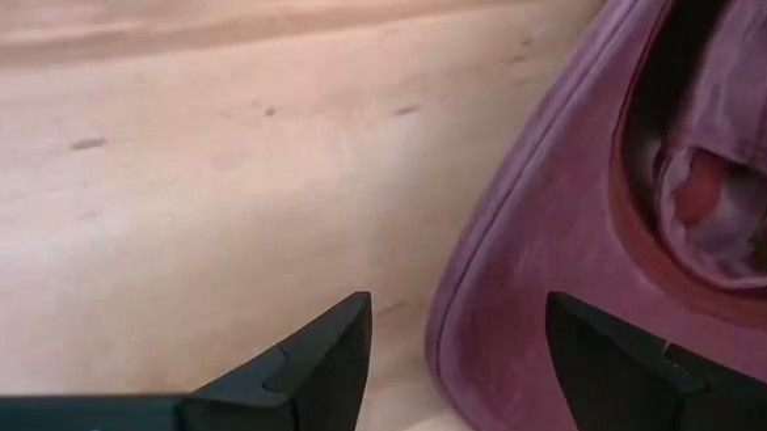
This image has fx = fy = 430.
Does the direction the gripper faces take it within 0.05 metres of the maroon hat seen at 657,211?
No.

